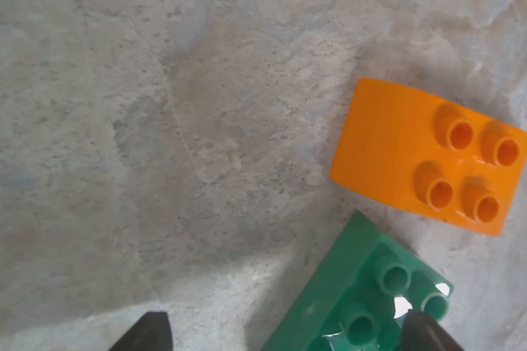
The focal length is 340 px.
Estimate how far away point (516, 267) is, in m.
0.125
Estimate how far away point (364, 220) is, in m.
0.104
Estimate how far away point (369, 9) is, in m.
0.098
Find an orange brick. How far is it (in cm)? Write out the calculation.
Pixel: (424, 156)
Opposite edges: (344, 126), (516, 188)
Size in the image = √((516 − 344)² + (188 − 126)²) = 183 px
Actual size ≈ 5.4 cm
Depth = focal length × actual size ÷ size in the image = 340 × 5.4 ÷ 183 = 10.0 cm
